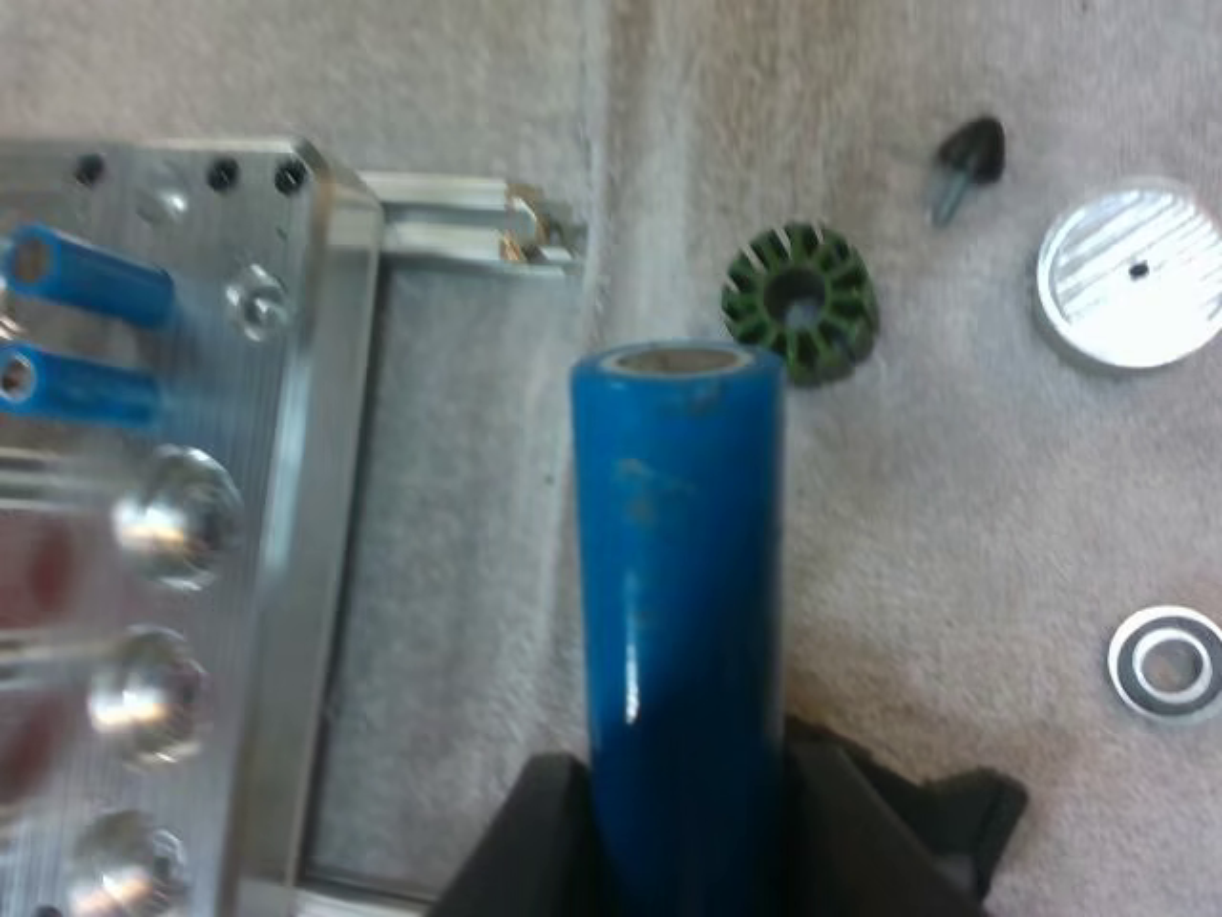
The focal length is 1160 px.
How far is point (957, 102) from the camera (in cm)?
34.5
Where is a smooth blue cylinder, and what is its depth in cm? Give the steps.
Pixel: (48, 266)
Edge pixels: (81, 309), (97, 250)
Size in pixels = √((97 - 81)² + (309 - 250)²) = 61 px
Physical size ≈ 1.6 cm
Distance from the camera = focal length × physical size / size in pixels = 1160 × 1.6 / 61 = 30.4 cm
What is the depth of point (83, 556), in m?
0.344
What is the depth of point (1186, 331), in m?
0.300
